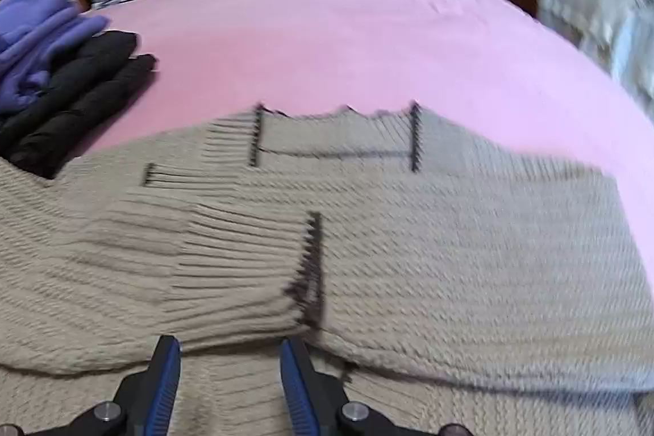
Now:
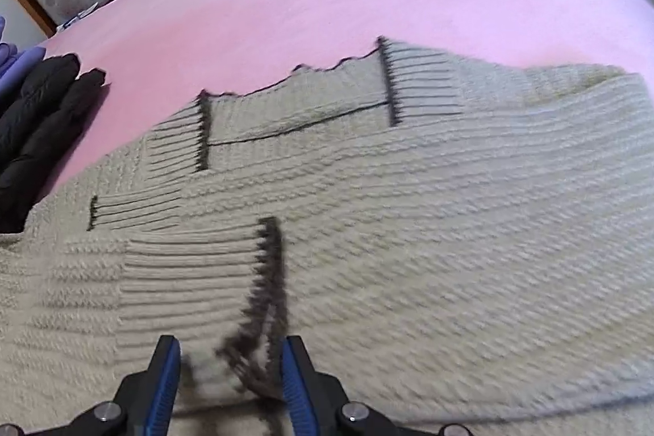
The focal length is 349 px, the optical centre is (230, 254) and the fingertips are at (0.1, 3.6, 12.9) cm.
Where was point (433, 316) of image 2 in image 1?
[430, 305]
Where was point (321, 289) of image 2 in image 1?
[349, 272]
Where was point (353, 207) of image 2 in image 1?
[378, 221]
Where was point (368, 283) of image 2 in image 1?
[384, 274]
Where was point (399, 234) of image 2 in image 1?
[410, 246]
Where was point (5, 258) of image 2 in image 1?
[42, 196]
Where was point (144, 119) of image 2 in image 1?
[195, 113]
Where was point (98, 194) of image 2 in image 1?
[154, 162]
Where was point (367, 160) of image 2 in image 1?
[391, 191]
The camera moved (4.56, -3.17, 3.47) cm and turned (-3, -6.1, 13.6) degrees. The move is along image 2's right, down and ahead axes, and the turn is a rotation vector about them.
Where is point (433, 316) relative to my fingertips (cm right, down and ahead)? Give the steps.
Same point in image 1: (430, 305)
Lens distortion: too large to triangulate
Depth ≈ 11.4 cm
Right of the camera ≈ 7.7 cm
Down from the camera ≈ 2.3 cm
From the fingertips = (right, down, depth) − fingertips = (7.7, 2.3, 11.4) − (0.1, 3.6, 12.9) = (7.6, -1.3, -1.5) cm
Between the fingers? no
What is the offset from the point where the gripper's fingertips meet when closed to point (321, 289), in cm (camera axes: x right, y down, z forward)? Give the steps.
Same point in image 1: (349, 272)
Lens distortion: small
Without the rotation = (349, 272) rotated by (3, 6.1, -13.6) degrees = (391, 220)
Disparity in x = 391 − 321 = 70 px
Pixels from centre = 391 − 230 = 161 px
Depth = (focal length × move right − pixels from centre × move ahead) / disparity = (349 × 4.56 − 161 × 3.47) / 70 = (1591.44 − 558.67) / 70 = 1032.77 / 70 = 14.8 cm
Right of the camera ≈ 4.0 cm
Down from the camera ≈ 1.5 cm
From the fingertips = (right, down, depth) − fingertips = (4.0, 1.5, 14.8) − (0.1, 3.6, 12.9) = (3.9, -2.1, 1.9) cm
Between the fingers? no
